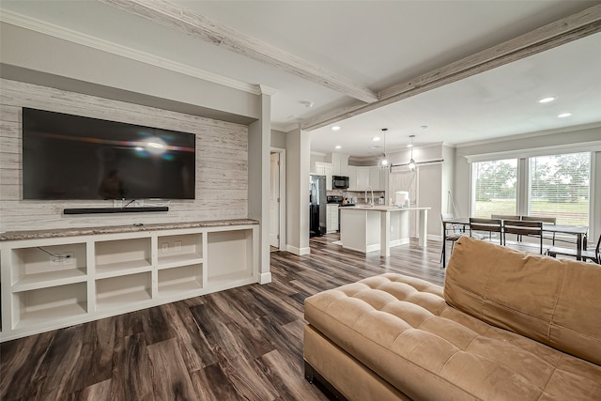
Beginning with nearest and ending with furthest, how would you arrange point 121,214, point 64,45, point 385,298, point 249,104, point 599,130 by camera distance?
1. point 385,298
2. point 64,45
3. point 121,214
4. point 249,104
5. point 599,130

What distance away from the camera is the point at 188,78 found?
282cm

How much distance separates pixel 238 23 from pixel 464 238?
2508mm

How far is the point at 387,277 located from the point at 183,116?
305 centimetres

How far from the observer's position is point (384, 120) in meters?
4.50

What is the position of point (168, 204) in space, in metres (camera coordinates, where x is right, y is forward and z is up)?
(-1.67, 3.04, -0.05)

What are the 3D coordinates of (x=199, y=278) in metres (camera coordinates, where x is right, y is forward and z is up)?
(-1.31, 3.11, -1.01)

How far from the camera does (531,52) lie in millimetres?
2201

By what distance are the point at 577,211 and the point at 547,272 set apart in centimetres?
562

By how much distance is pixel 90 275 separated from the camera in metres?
2.28

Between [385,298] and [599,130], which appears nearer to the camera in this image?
[385,298]

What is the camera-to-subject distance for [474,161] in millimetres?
6191

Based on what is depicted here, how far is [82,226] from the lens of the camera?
2.54m

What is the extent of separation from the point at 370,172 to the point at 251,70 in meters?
6.39

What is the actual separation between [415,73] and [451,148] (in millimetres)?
4414

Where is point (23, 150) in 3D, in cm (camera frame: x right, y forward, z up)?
(-254, 221, 46)

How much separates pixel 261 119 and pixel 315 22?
1451 mm

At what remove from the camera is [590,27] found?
1.91 metres

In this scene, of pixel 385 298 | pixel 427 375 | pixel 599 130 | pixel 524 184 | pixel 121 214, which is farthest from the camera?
pixel 524 184

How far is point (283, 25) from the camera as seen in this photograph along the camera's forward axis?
214cm

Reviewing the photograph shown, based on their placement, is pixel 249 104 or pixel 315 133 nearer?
pixel 249 104

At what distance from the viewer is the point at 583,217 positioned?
472 centimetres

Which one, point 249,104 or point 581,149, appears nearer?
point 249,104
